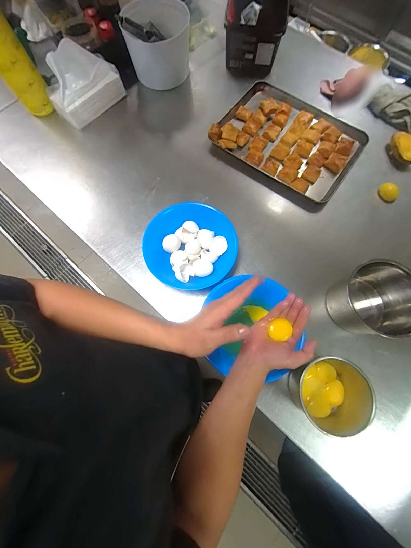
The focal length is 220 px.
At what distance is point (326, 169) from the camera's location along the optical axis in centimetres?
66.4

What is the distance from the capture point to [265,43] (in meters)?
0.703

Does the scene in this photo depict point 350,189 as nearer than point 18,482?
No

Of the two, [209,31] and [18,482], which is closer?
[18,482]

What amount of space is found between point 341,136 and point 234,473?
2.862 ft

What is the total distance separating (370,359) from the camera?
0.514 metres

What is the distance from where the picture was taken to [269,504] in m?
1.153

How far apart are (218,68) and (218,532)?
1174 mm

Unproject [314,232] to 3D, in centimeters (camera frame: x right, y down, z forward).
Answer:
(29.7, -11.4, 61.1)

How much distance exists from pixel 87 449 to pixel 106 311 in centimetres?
19.0

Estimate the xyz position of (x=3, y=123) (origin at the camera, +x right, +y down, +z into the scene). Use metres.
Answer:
(-0.653, -0.488, 0.725)

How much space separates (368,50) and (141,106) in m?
1.021

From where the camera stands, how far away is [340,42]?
3.308ft

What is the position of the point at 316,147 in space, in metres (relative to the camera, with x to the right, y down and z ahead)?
(0.337, -0.381, 0.677)

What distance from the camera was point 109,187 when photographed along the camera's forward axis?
2.124 feet

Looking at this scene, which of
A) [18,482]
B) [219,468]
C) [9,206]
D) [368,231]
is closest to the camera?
[18,482]

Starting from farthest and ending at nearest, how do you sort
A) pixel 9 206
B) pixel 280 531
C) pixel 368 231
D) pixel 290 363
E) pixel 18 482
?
1. pixel 9 206
2. pixel 280 531
3. pixel 368 231
4. pixel 290 363
5. pixel 18 482

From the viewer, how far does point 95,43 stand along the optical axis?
0.712m

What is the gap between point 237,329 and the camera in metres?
0.293

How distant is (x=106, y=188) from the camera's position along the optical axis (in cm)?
64.8

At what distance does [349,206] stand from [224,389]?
595 mm

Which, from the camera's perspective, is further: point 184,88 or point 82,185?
point 184,88

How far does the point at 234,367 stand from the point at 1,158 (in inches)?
35.24
